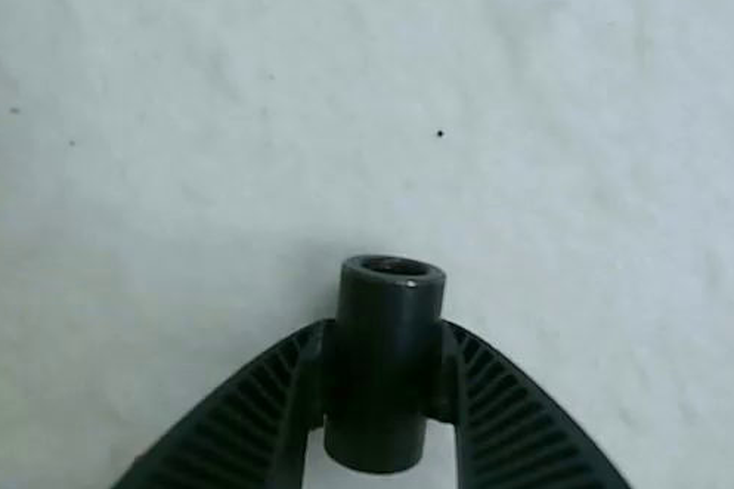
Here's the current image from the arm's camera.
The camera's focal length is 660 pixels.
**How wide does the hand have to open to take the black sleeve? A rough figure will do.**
18 mm

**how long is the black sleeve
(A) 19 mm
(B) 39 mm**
B

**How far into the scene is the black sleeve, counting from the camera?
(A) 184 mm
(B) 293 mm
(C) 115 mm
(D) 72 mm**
C

